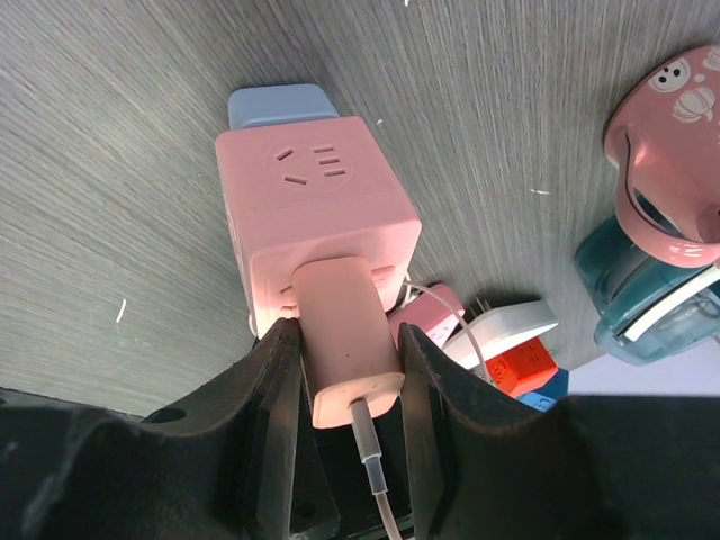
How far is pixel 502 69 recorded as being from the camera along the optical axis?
8.73 inches

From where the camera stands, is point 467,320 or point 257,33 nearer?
point 257,33

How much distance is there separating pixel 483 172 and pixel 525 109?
0.046 metres

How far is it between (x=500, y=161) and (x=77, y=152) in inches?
8.99

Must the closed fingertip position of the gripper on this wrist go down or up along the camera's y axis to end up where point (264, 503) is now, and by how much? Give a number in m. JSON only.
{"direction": "down", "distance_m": 0.025}

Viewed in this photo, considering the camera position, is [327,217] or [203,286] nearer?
[327,217]

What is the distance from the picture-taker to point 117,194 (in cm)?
20.0

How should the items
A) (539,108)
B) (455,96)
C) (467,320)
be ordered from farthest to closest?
(467,320)
(539,108)
(455,96)

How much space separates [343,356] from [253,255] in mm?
37

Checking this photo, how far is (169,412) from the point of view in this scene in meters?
0.071

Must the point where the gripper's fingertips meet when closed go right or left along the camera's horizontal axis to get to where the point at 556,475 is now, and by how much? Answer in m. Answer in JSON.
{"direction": "right", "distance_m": 0.021}

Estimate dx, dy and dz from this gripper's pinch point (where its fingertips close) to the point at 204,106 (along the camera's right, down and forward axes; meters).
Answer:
(-0.062, -0.087, 0.033)

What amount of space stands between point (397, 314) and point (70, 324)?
232mm

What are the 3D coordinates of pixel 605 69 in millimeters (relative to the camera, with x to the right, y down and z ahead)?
(139, -115, 248)

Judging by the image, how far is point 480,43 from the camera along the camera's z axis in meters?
0.205

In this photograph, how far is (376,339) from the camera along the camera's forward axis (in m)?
0.125

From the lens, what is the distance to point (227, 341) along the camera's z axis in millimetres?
331

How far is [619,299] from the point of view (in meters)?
0.356

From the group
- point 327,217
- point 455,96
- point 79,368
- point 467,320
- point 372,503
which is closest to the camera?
point 327,217

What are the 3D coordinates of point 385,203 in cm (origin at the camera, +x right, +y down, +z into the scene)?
(0.7, -2.1, 13.4)

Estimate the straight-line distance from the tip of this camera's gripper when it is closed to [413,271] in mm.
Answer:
204

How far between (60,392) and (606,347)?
1.514ft

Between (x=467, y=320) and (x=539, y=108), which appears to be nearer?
(x=539, y=108)

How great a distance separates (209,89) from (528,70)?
16.0 centimetres

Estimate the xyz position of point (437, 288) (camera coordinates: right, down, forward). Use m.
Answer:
(0.063, 0.013, 0.371)

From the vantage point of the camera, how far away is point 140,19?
150 millimetres

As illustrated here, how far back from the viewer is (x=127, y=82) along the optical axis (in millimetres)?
164
